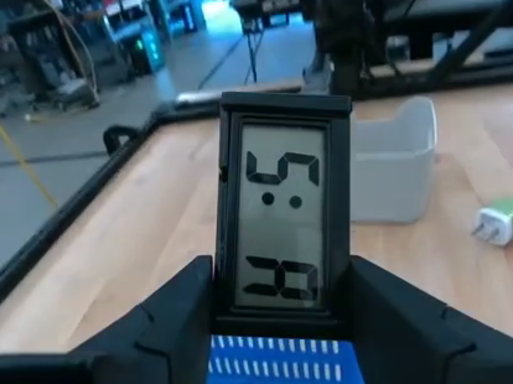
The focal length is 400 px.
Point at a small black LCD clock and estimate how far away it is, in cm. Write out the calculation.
Position in the image: (281, 259)
Opposite edges: (218, 212), (348, 216)
Span in pixels = sqrt((348 - 218)^2 + (216 - 212)^2) = 130 px
Real span: about 3.3 cm
Depth = focal length * real span / span in pixels = 400 * 3.3 / 130 = 10.2 cm
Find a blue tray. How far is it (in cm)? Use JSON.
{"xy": [279, 377], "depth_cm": 28.8}
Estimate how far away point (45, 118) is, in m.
3.903
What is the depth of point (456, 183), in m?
0.447
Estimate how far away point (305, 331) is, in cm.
9.5
